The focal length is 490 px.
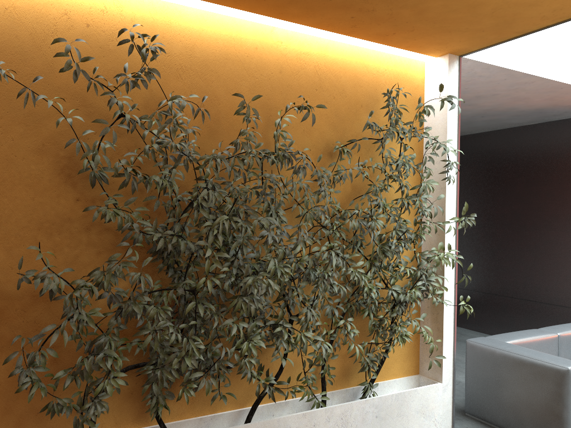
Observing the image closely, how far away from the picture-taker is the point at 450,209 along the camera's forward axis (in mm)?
3920

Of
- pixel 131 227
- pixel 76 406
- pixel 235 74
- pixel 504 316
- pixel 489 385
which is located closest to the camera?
pixel 76 406

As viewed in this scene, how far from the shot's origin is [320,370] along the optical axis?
362 cm

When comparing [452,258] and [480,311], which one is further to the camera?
[480,311]

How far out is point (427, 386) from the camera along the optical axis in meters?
3.82

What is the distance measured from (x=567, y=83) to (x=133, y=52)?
4001mm

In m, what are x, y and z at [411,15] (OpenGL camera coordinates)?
(0.81, 1.28, -3.17)

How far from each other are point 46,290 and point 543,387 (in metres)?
3.42

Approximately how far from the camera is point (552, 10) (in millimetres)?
3065

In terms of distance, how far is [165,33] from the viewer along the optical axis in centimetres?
304

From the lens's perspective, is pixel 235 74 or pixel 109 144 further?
pixel 235 74

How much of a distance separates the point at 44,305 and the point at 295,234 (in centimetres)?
146

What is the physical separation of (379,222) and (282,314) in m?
0.99

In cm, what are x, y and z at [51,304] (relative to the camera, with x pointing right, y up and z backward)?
(-129, -50, -273)

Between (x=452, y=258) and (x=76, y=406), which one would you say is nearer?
(x=76, y=406)

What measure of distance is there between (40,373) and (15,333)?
0.85 feet

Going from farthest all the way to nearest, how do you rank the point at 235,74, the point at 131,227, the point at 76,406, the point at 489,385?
the point at 489,385, the point at 235,74, the point at 131,227, the point at 76,406

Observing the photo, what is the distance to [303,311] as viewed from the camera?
309 cm

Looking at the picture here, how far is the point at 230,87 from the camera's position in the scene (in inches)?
128

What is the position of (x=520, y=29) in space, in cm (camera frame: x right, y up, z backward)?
(161, 126, -338)

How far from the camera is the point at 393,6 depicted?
9.99ft

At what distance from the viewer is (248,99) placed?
10.9 feet

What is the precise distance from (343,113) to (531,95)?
2633 millimetres
